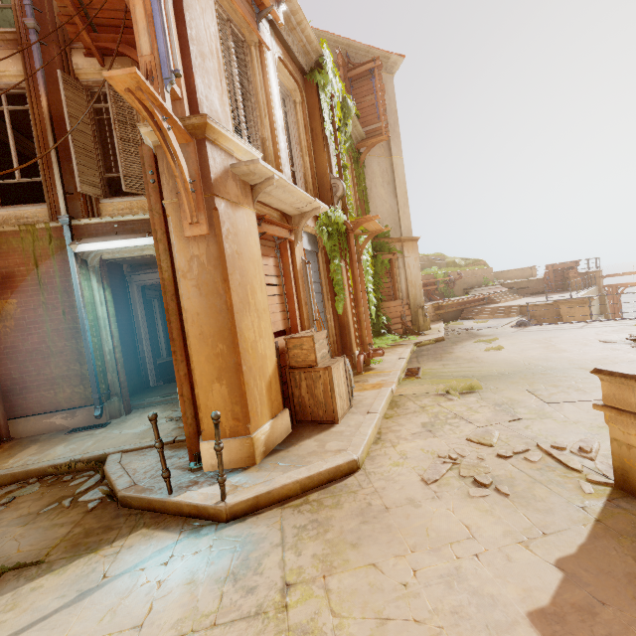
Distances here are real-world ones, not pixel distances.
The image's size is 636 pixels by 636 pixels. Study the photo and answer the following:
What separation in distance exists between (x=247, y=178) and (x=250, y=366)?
281 centimetres

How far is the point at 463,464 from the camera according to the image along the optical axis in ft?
12.7

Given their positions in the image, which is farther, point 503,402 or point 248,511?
point 503,402

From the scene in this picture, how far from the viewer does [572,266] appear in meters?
23.6

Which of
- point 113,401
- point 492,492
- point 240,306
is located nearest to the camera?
point 492,492

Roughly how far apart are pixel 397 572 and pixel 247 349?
2.98 m

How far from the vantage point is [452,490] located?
135 inches

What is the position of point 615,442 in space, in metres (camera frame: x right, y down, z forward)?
(2.87, 1.20, 3.06)

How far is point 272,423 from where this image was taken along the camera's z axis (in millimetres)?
4758

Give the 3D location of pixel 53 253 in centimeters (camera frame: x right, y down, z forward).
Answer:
(-575, -139, 691)

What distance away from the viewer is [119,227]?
7094 mm

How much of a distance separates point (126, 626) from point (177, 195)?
14.2ft

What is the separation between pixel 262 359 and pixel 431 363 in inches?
244

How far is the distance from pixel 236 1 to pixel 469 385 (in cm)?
852

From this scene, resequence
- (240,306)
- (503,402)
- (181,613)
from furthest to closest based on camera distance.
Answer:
(503,402) > (240,306) > (181,613)

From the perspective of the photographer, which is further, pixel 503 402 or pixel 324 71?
pixel 324 71

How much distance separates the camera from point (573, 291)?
72.8 feet

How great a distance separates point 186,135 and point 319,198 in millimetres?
5577

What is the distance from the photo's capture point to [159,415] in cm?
715

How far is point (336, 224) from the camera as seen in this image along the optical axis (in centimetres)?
905

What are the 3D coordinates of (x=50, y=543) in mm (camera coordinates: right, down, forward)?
(-2939, 2470, 3490)

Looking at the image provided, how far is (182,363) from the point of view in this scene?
4.45m
